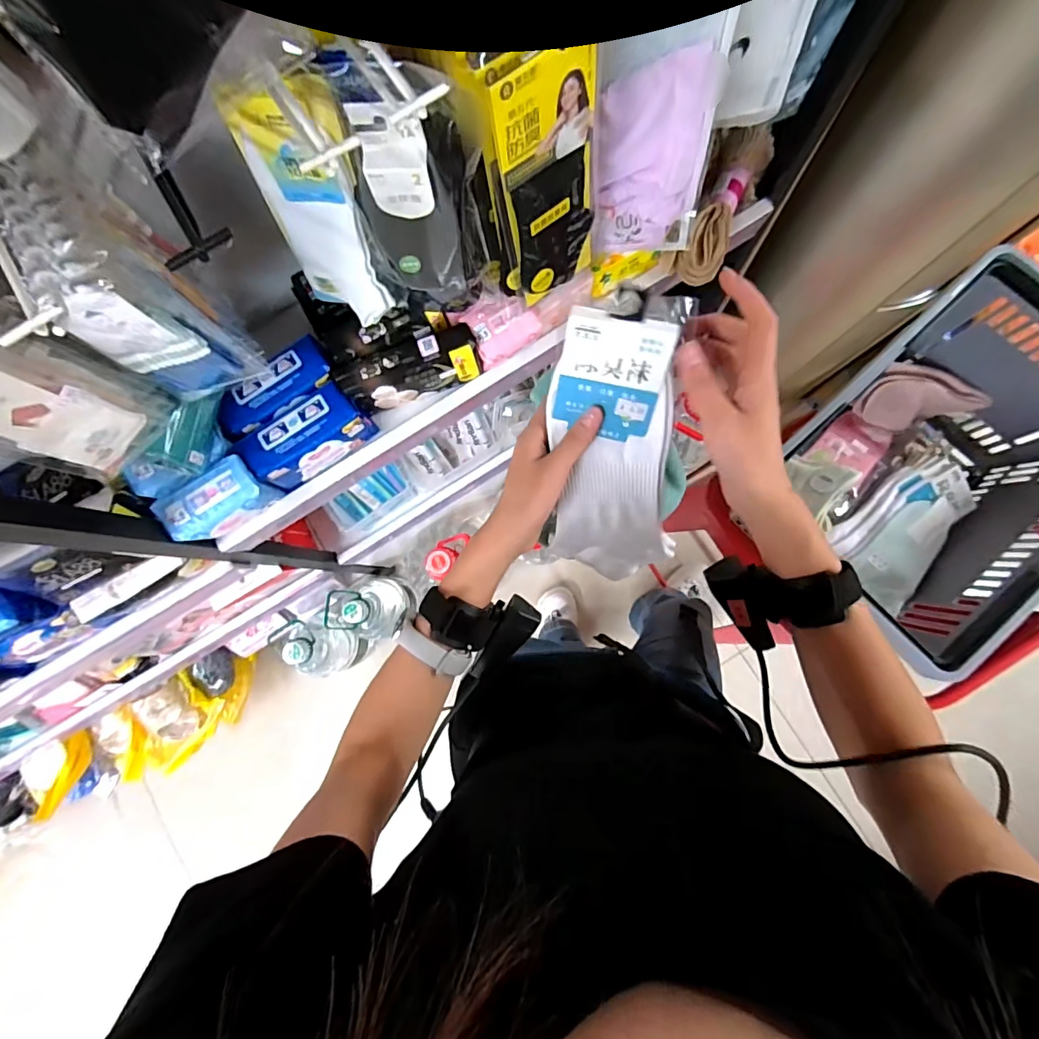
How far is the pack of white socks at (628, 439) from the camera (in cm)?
38.0
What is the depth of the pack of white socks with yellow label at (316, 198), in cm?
45.8
